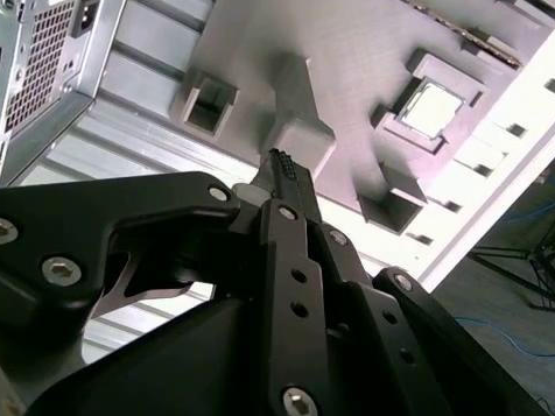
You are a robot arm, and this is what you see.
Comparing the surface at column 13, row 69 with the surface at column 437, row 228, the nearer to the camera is the surface at column 13, row 69.
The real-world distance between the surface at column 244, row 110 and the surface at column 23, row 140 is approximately 161 millimetres.
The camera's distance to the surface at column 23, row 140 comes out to 258 millimetres.
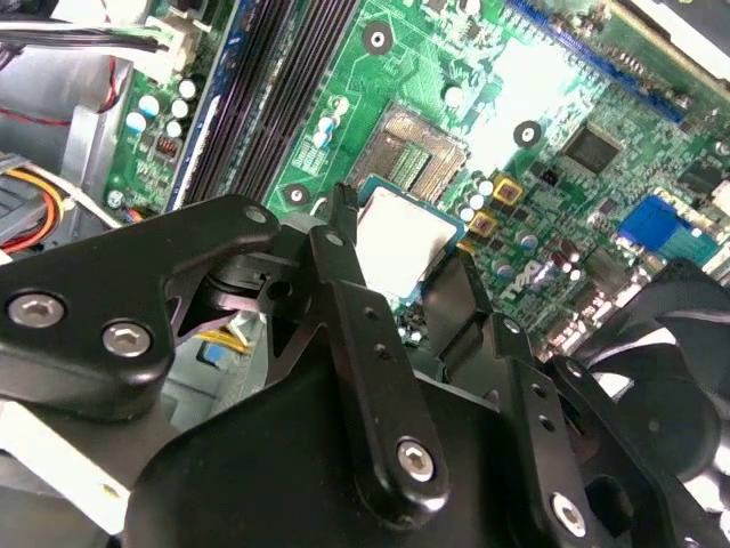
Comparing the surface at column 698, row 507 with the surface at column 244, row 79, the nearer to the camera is the surface at column 698, row 507.
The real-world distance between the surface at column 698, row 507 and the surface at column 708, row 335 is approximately 86 millimetres.
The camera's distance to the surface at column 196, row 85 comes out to 175 millimetres.
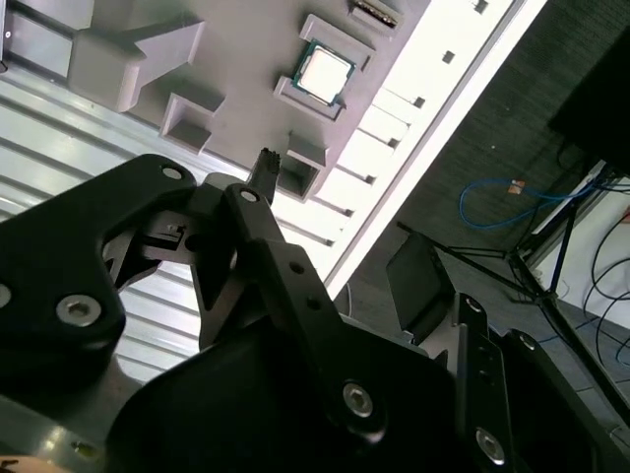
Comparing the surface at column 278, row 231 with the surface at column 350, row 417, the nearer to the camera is the surface at column 350, row 417.
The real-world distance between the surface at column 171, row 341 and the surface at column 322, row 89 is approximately 357 millimetres.
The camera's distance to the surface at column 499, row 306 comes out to 1604 millimetres.
